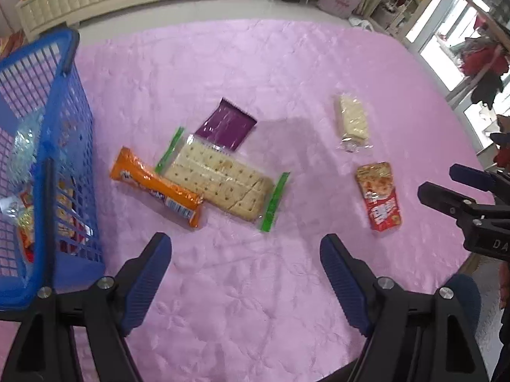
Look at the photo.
With respect to the pink quilted cloth seen at [248, 290], the orange wrapped bar is positioned to the left in the frame.
The purple packet is the target; the vertical direction the orange wrapped bar needs to travel in the image is up.
Considering only the image's vertical axis, the way the pink quilted cloth seen at [248, 290] lies from the purple packet is down.
